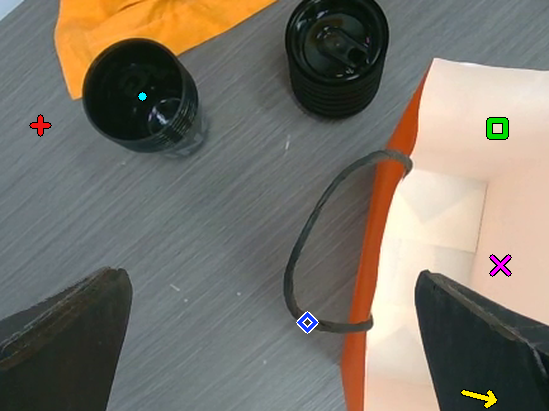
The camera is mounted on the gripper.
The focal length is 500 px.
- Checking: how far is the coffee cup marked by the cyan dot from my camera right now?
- 48.3 centimeters
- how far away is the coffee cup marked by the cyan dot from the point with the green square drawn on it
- 33.5 centimeters
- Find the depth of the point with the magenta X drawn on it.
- 41.4 centimeters
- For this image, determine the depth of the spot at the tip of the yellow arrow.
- 9.5 centimeters
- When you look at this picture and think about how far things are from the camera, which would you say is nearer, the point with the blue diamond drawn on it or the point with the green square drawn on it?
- the point with the green square drawn on it
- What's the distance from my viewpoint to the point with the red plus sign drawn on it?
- 55.6 centimeters
